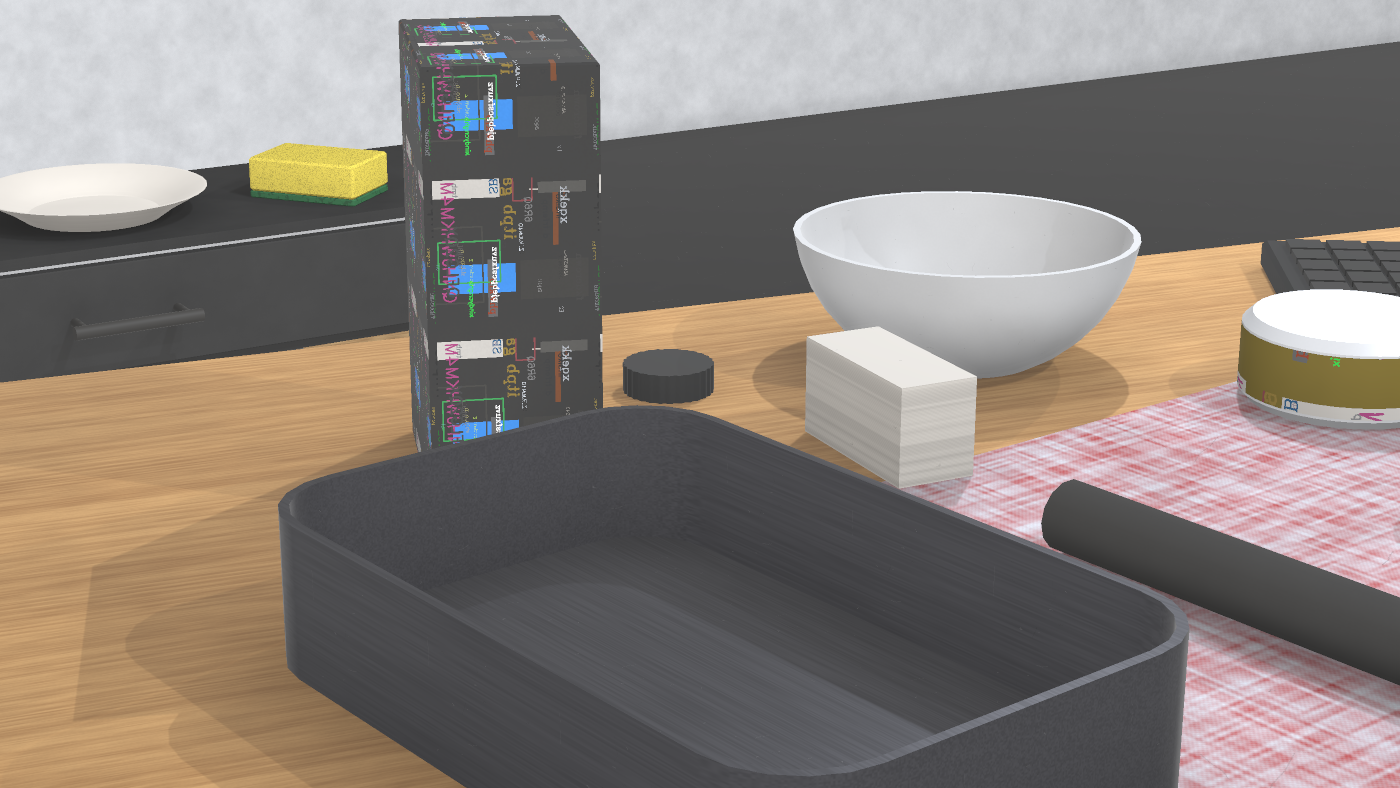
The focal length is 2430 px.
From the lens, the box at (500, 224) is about 820 millimeters away.
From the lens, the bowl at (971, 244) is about 1085 millimeters away.
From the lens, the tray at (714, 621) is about 759 millimeters away.
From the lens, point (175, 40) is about 4234 millimeters away.
